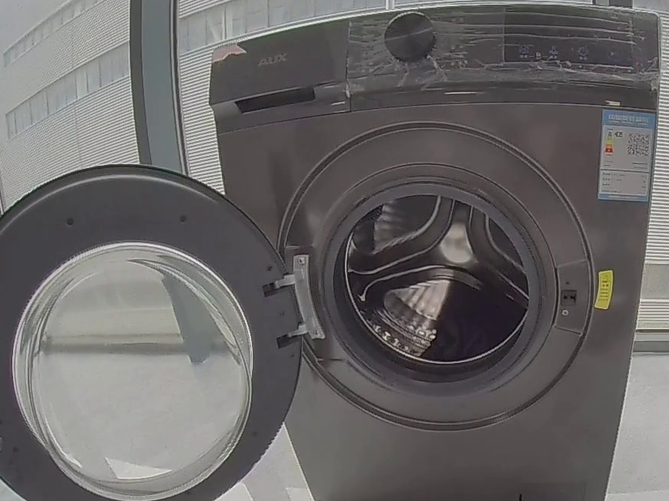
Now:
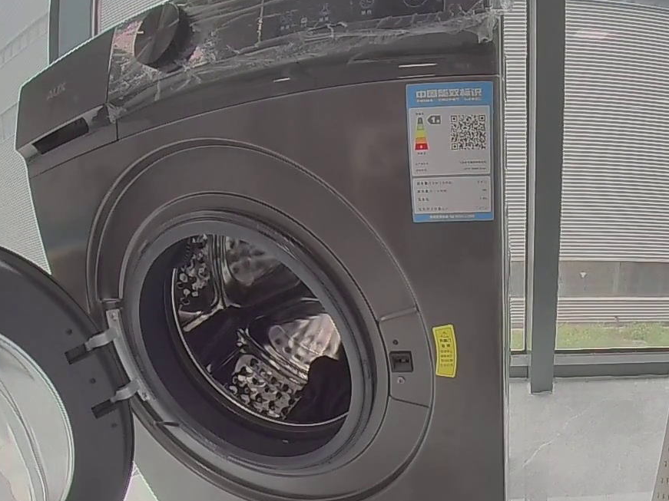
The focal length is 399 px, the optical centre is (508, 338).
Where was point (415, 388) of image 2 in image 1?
[574, 319]
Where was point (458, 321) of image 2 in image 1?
[616, 269]
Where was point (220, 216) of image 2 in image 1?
[439, 183]
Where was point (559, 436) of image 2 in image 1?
hidden
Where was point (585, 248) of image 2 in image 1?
hidden
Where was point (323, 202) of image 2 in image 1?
[533, 180]
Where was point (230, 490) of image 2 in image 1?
[383, 419]
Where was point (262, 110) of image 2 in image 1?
[496, 110]
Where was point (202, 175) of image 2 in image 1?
[430, 150]
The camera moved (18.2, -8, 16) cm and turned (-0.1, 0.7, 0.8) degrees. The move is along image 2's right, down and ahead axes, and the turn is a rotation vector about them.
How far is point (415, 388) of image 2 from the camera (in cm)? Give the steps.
In image 1: (574, 319)
Lens distortion: small
With the camera's turn undone = (574, 319) rotated by (0.1, -0.7, -0.8) degrees = (569, 317)
Parallax in x = 569 − 415 = 154 px
Pixels from centre = 569 − 508 = 61 px
Depth = (focal length × move right − pixels from centre × move ahead) / parallax = (399 × 18.2 − 61 × 16) / 154 = (7261.8 − 976) / 154 = 6285.8 / 154 = 40.8 cm
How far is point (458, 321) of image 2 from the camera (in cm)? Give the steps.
In image 1: (616, 269)
Lens distortion: small
With the camera's turn undone = (616, 269) rotated by (0.1, -0.7, -0.8) degrees = (610, 267)
Parallax in x = 610 − 458 = 152 px
Pixels from centre = 610 − 508 = 102 px
Depth = (focal length × move right − pixels from centre × move ahead) / parallax = (399 × 18.2 − 102 × 16) / 152 = (7261.8 − 1632) / 152 = 5629.8 / 152 = 37.0 cm
